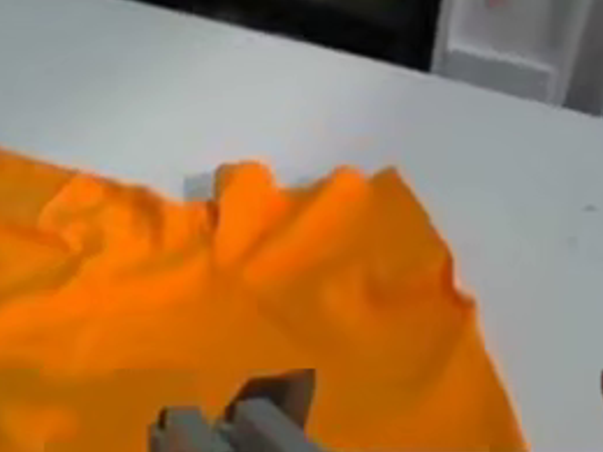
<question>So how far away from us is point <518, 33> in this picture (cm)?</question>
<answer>roughly 152.7 cm</answer>
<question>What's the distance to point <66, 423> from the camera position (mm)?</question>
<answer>roughly 355 mm</answer>
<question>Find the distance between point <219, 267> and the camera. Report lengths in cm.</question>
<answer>roughly 44.7 cm</answer>
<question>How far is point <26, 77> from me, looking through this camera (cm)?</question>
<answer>roughly 60.7 cm</answer>
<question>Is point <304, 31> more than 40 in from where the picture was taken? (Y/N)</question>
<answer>Y</answer>
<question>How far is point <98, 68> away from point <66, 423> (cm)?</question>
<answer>roughly 34.7 cm</answer>
